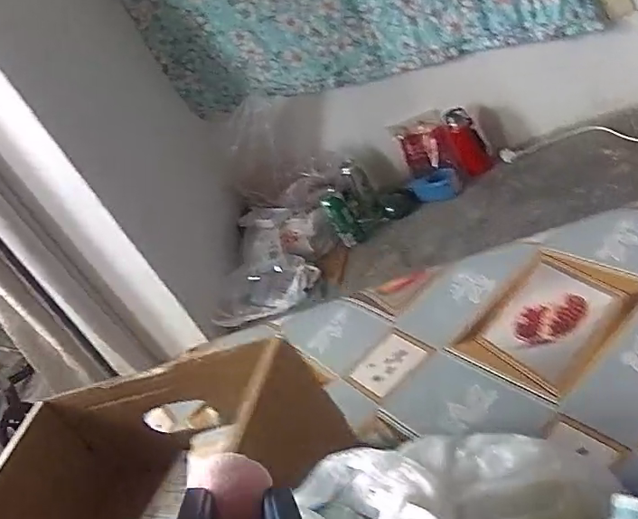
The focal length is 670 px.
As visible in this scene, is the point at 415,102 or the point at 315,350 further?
the point at 415,102

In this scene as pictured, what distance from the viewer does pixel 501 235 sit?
1.63 metres

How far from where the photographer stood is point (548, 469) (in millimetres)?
327

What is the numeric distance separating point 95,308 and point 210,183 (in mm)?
554

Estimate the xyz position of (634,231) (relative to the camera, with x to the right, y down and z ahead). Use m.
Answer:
(0.288, -0.033, 0.567)

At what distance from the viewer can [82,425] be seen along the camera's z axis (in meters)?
0.62

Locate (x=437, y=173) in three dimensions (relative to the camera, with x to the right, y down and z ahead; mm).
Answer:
(355, -261, 1981)

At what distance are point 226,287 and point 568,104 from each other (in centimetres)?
116.8

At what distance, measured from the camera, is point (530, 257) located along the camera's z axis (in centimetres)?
62.2

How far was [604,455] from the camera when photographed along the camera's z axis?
404 mm

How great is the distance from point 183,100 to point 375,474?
200.4 centimetres

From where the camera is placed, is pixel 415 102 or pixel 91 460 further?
pixel 415 102

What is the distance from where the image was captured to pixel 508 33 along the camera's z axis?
174.9 centimetres

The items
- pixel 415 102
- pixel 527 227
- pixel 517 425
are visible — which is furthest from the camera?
pixel 415 102

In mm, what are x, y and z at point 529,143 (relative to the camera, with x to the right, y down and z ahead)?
(628, -355, 1925)

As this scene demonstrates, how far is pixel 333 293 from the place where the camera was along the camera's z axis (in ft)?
6.02

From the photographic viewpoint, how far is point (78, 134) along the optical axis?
1.73m

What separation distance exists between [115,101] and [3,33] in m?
0.41

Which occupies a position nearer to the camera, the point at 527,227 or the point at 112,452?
the point at 112,452

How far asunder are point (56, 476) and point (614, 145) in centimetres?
158.5

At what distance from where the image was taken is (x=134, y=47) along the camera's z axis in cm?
201.8

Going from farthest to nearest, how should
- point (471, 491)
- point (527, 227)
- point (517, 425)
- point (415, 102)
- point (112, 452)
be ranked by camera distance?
point (415, 102), point (527, 227), point (112, 452), point (517, 425), point (471, 491)

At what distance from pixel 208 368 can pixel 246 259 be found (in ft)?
4.98
